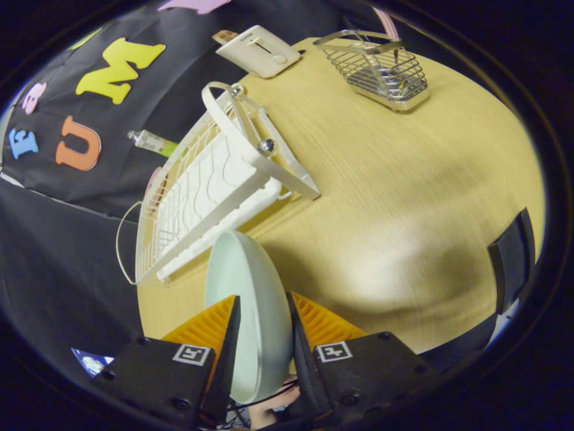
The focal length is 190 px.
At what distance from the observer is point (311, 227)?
0.165 m

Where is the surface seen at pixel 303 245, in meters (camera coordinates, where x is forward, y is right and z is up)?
(0.163, 0.014, -0.029)

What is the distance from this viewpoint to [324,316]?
99 millimetres

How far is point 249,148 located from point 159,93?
0.708 m

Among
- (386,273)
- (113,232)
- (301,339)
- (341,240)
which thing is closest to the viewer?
(301,339)

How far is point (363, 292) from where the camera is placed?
11.9cm

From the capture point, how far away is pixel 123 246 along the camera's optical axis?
2.361 ft

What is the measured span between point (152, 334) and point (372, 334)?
2.046 feet

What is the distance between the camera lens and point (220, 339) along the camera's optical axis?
7.3 centimetres

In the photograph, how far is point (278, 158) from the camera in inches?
8.47

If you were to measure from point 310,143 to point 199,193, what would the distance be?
21.9cm

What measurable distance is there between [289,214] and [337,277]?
0.082 meters

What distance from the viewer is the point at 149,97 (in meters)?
0.428

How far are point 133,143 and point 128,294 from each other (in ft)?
2.698

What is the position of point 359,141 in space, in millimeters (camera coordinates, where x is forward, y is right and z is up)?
(163, 71, 80)

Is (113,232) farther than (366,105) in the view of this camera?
Yes

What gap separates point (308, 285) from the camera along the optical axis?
147mm

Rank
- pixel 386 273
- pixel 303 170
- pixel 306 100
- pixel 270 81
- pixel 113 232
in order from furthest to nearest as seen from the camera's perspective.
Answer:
pixel 113 232
pixel 270 81
pixel 306 100
pixel 303 170
pixel 386 273

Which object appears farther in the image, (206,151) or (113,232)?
(113,232)

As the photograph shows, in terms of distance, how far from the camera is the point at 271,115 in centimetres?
27.2

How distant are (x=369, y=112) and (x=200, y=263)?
0.324 m

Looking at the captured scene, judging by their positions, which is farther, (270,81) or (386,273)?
(270,81)

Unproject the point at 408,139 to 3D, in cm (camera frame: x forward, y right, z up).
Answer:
(13.1, 11.0, 7.6)
